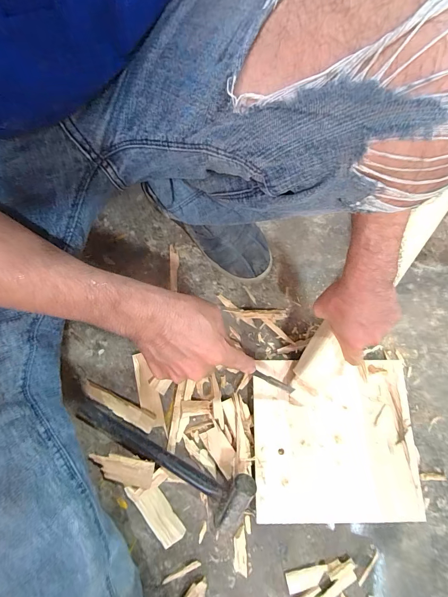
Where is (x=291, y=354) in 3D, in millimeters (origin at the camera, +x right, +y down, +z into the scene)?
(113, 95, 514)

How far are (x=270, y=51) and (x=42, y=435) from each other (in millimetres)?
407

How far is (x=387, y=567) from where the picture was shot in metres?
0.441

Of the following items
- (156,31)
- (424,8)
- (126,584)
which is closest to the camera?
(424,8)

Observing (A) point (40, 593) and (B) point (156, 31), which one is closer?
(B) point (156, 31)

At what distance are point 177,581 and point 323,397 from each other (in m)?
0.334

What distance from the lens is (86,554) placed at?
32.9 cm

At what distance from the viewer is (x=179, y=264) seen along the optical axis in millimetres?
554

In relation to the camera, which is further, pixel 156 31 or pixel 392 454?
pixel 392 454

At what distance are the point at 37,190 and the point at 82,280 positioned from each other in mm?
117

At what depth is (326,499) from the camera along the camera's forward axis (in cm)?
43.8

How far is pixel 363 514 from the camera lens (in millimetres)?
432

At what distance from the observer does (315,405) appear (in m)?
0.467

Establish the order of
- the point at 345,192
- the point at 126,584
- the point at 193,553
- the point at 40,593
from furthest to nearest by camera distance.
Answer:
the point at 193,553 > the point at 126,584 > the point at 40,593 > the point at 345,192

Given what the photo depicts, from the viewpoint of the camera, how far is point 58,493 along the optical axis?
0.331 meters

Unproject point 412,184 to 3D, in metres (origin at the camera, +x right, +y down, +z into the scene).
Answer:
(0.114, -0.070, 0.187)

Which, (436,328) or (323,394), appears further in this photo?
(436,328)

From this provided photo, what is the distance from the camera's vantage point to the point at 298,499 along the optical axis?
438mm

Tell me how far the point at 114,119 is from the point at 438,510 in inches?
26.42

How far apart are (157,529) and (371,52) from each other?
55.9 centimetres

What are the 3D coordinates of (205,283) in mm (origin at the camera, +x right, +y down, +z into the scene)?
(-34, -26, 548)

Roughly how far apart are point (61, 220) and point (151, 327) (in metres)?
0.151

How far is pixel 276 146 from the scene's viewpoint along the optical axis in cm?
19.8
